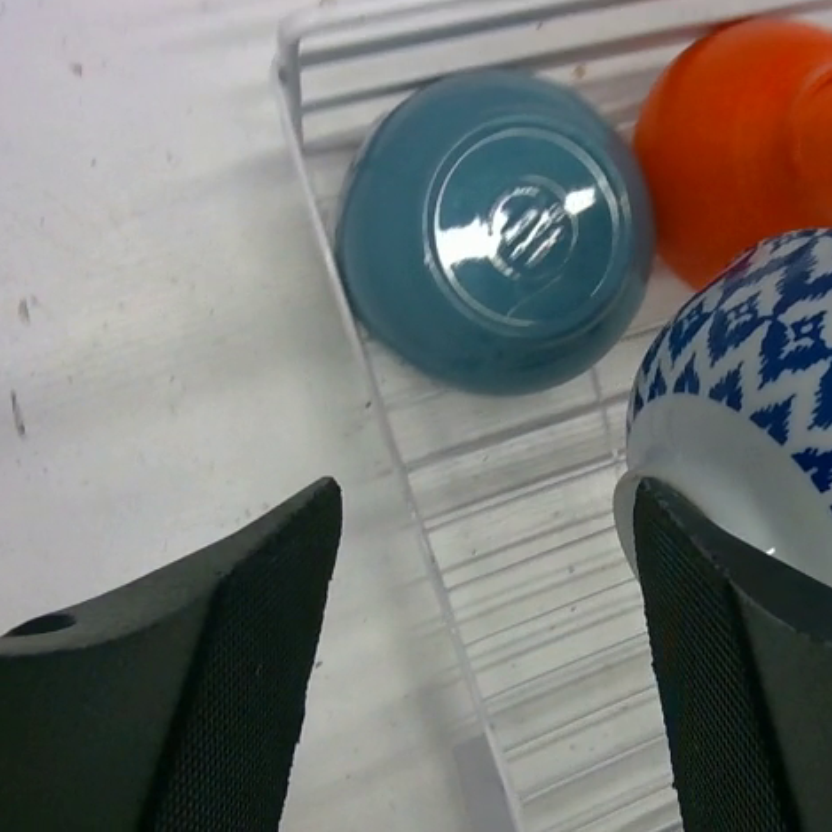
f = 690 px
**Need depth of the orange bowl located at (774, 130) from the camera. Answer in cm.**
approx. 23.8 centimetres

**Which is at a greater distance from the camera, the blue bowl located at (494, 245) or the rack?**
the rack

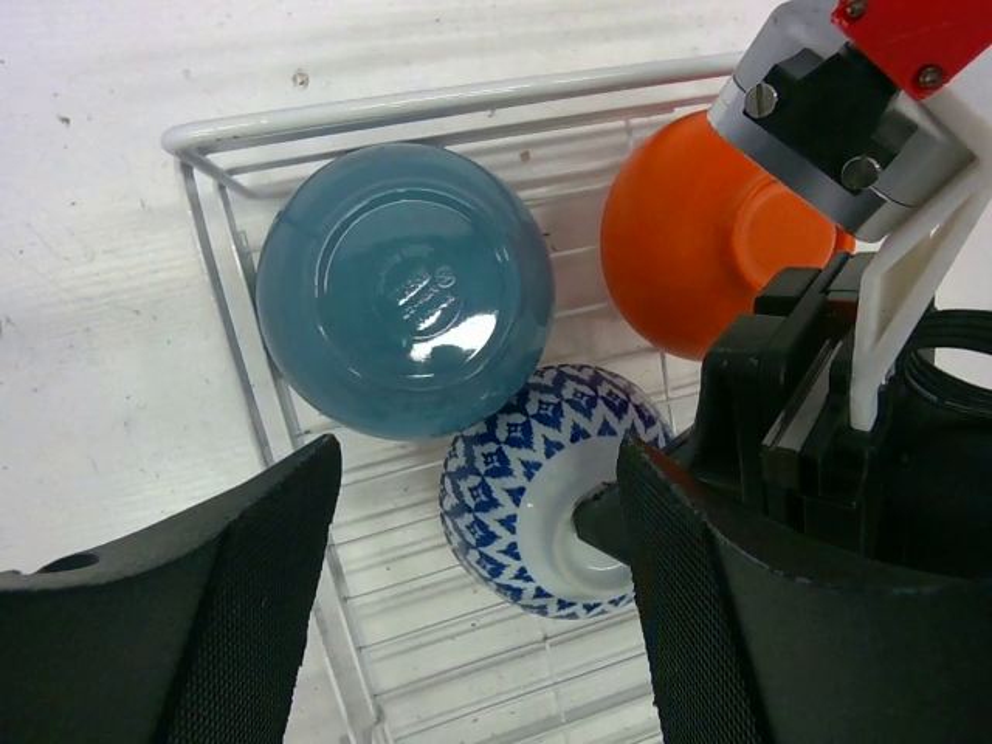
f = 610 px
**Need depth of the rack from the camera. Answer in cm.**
approx. 33.4 centimetres

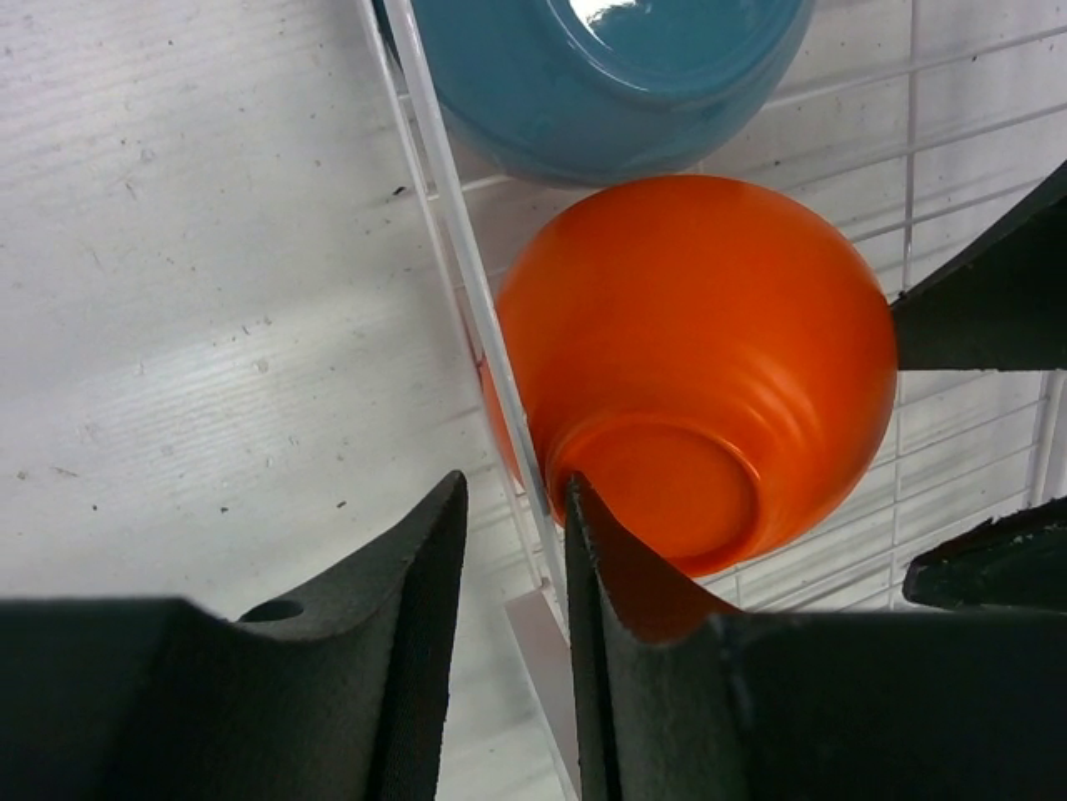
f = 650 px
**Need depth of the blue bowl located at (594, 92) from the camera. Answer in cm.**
approx. 13.9 centimetres

